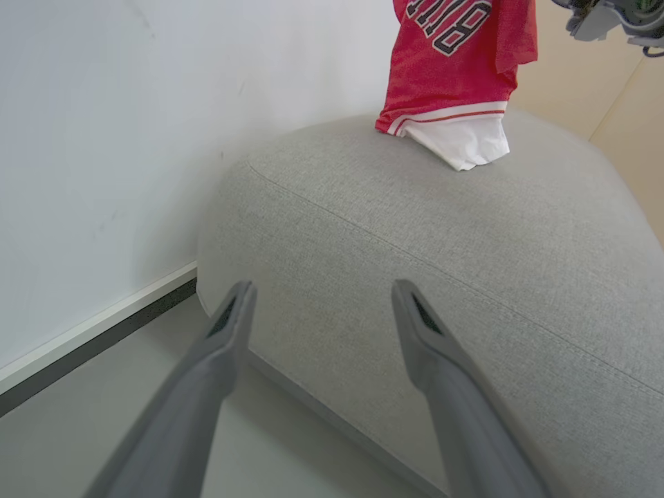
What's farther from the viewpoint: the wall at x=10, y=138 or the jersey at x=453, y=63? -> jersey
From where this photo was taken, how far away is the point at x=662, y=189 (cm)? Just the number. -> 110.3
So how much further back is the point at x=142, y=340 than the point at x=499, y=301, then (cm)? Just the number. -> 22.9
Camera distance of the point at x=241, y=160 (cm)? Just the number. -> 39.2
